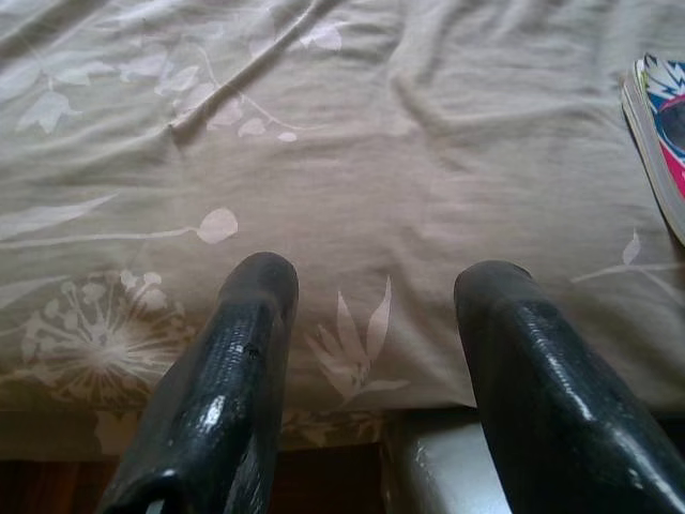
Q1. Can you see whether the spot at pixel (330, 251) or the spot at pixel (580, 77) is farther from the camera?
A1. The spot at pixel (580, 77).

Q2. Estimate how far from the lens the spot at pixel (580, 177) is.
A2. 24.5 centimetres.

Q3. Distance of the spot at pixel (632, 312) from the lens?
A3. 22.5 centimetres.

Q4. depth from camera for the spot at pixel (237, 229)
A4. 23.1 centimetres.

Q5. Find the distance between the spot at pixel (580, 177) and the spot at pixel (330, 251).
A5. 15.0 centimetres.

Q6. Tell me how far into the scene the spot at pixel (88, 201) sits, measured from the camera.
A6. 23.4 centimetres.

